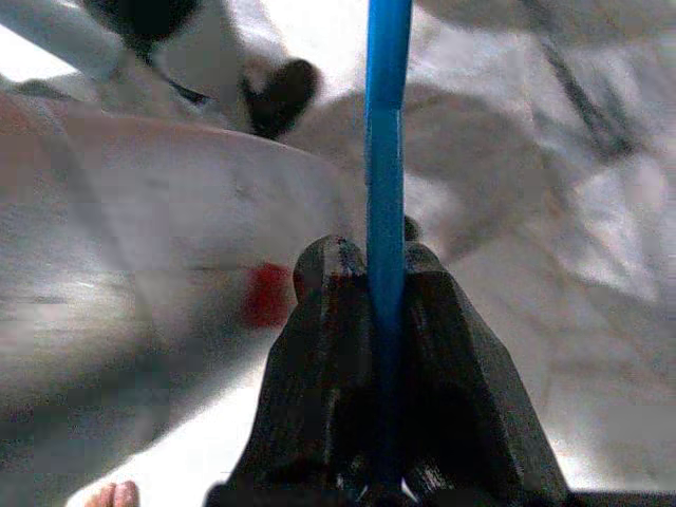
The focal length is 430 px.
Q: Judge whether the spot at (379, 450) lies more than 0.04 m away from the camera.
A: yes
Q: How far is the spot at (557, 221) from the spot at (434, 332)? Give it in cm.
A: 61.1 cm
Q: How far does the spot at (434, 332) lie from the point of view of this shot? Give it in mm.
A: 64 mm
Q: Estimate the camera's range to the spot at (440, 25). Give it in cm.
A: 60.2 cm
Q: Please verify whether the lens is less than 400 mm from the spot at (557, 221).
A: no
